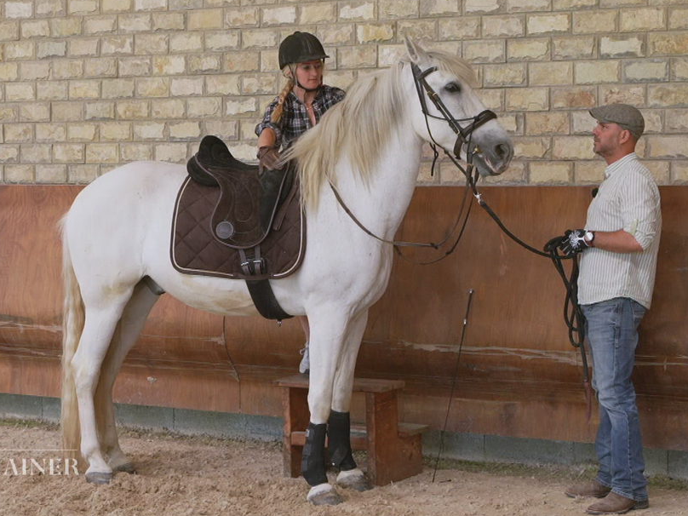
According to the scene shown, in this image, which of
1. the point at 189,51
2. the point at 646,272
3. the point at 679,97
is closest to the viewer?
the point at 646,272

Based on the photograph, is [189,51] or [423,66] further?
[189,51]

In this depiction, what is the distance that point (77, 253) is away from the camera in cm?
461

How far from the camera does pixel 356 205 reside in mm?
4239

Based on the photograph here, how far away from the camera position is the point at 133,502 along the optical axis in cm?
428

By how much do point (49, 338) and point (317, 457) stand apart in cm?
211

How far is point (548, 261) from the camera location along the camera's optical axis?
4728mm

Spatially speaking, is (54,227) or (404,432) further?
(54,227)

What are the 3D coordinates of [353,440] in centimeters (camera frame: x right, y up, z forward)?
(4, -82, 472)

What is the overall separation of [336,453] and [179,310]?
1426 mm

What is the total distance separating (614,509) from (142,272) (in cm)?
219

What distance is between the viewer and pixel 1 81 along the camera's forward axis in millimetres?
7482

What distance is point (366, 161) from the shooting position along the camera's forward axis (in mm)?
4231

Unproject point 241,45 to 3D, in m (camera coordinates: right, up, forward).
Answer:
(-0.66, 1.37, 6.74)

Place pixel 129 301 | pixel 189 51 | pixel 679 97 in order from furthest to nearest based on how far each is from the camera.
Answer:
pixel 189 51, pixel 679 97, pixel 129 301

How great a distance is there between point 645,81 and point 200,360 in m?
2.85

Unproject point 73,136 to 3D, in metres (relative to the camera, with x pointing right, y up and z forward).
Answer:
(-1.88, 0.84, 7.26)

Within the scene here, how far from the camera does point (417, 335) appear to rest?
4.99 m

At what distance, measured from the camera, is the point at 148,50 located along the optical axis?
6989mm

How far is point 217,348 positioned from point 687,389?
230cm

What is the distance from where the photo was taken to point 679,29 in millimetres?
5685

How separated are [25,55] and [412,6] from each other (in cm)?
289

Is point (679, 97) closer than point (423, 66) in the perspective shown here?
No
